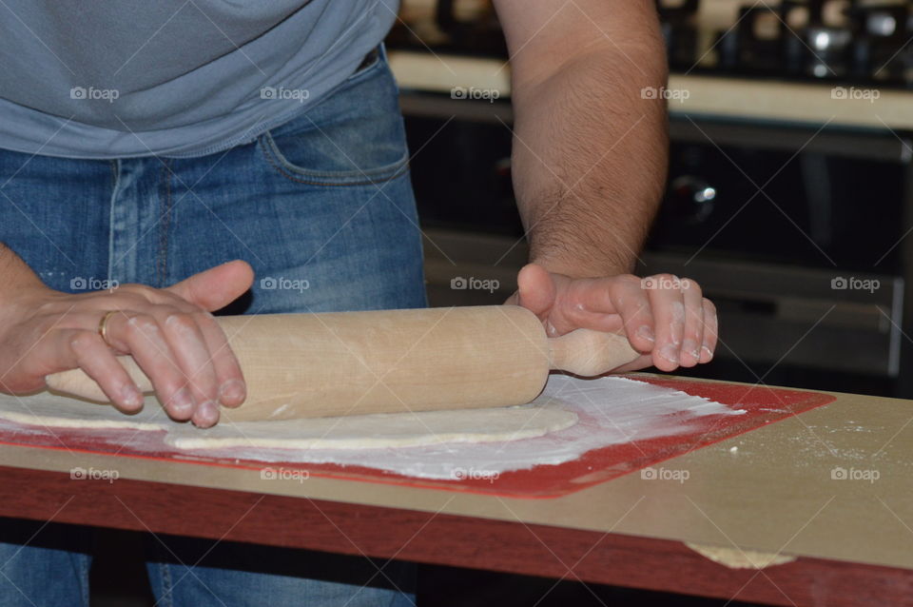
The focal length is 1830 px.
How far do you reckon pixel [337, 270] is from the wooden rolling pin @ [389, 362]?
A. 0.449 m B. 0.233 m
B
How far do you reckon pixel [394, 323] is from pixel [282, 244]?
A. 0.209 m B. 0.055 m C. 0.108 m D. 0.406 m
A
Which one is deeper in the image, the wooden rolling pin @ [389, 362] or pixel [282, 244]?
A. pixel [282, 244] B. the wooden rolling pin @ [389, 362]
A
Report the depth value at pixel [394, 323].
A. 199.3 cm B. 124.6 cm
B
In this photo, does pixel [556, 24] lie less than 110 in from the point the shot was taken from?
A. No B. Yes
B
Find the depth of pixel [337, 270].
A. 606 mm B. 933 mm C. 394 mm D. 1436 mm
D
